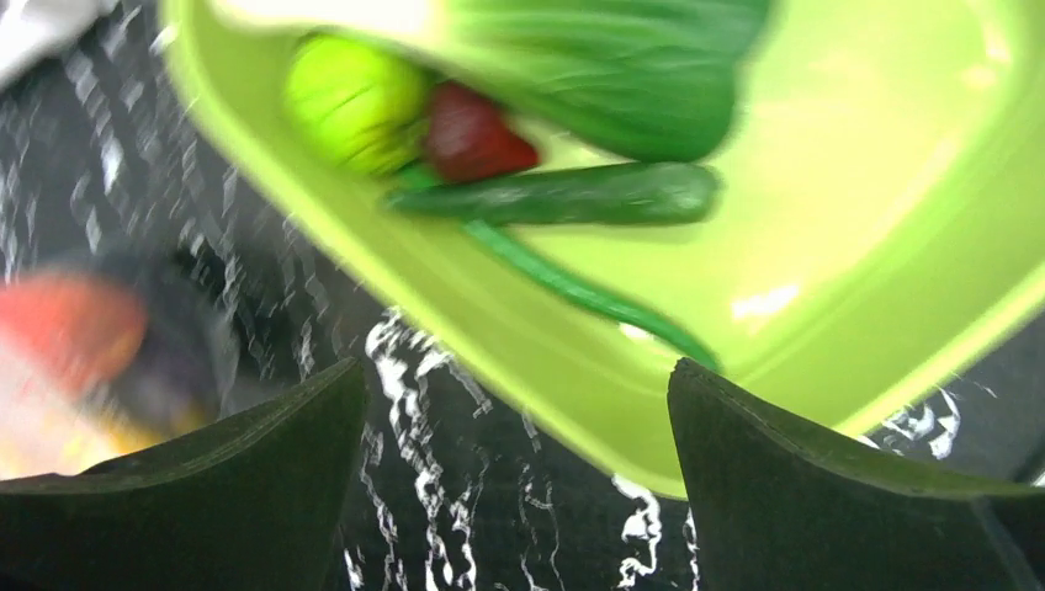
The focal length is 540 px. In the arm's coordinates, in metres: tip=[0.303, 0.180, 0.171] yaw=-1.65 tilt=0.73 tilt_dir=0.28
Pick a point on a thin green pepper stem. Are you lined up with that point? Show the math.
Thin green pepper stem: at (589, 296)
Where the gripper would land, going straight down: (598, 284)
Offset right in the picture ~ -0.004 m
Offset up in the picture ~ -0.006 m
Picture right, in the arm's axes = (cos(yaw), sin(yaw)) = (cos(-1.65), sin(-1.65)) = (-0.079, -0.997)
Picture up, in the arm's axes = (-sin(yaw), cos(yaw)) = (0.997, -0.079)
Move = offset right * picture right + offset up * picture up = -0.004 * (-0.079, -0.997) + (-0.006) * (0.997, -0.079) = (-0.006, 0.004) m
New position = tip + move = (0.303, 0.180) + (-0.006, 0.004) = (0.297, 0.184) m
Distance to move = sqrt((-0.006)**2 + 0.004**2) = 0.007 m
Lined up (within 0.02 m)? 0.007 < 0.02, so yes
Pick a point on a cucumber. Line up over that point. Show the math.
Cucumber: at (636, 193)
Where the gripper would land, going straight down: (598, 284)
Offset right in the picture ~ 0.021 m
Offset up in the picture ~ 0.047 m
Picture right, in the arm's axes = (cos(yaw), sin(yaw)) = (cos(-1.65), sin(-1.65)) = (-0.079, -0.997)
Picture up, in the arm's axes = (-sin(yaw), cos(yaw)) = (0.997, -0.079)
Move = offset right * picture right + offset up * picture up = 0.021 * (-0.079, -0.997) + 0.047 * (0.997, -0.079) = (0.045, -0.025) m
New position = tip + move = (0.303, 0.180) + (0.045, -0.025) = (0.348, 0.155) m
Distance to move = sqrt(0.045**2 + (-0.025)**2) = 0.051 m
Already lined up (within 0.02 m)? 0.051 >= 0.02, so no
